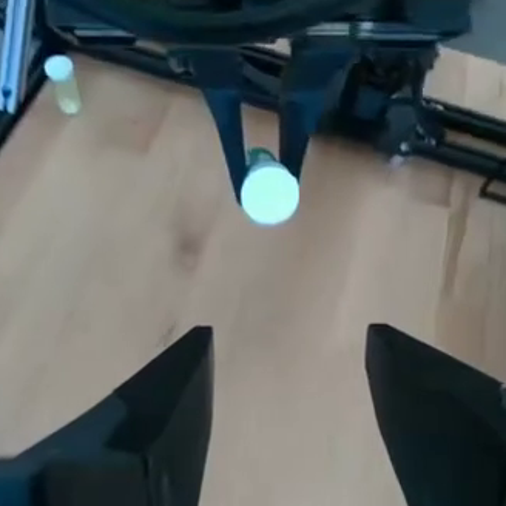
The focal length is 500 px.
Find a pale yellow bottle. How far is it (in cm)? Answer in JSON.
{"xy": [59, 67], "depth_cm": 49.5}
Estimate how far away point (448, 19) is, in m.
0.205
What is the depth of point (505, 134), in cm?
57.3
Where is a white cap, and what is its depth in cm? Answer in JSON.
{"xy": [269, 192], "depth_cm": 23.2}
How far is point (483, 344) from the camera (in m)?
0.480
